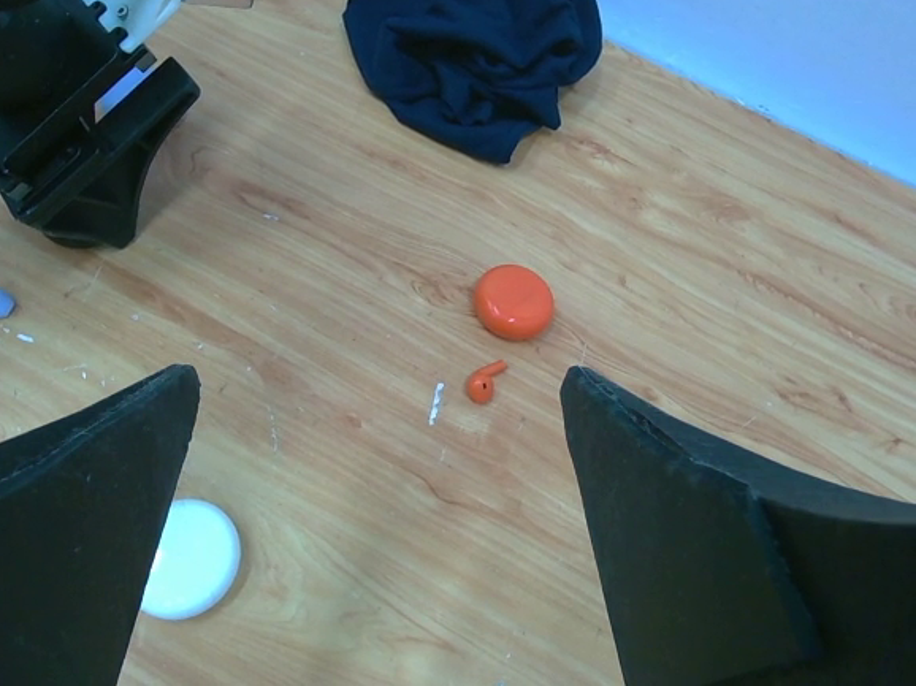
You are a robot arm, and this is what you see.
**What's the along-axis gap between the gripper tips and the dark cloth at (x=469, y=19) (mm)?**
348 millimetres.

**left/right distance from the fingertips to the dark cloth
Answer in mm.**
Right 52 millimetres.

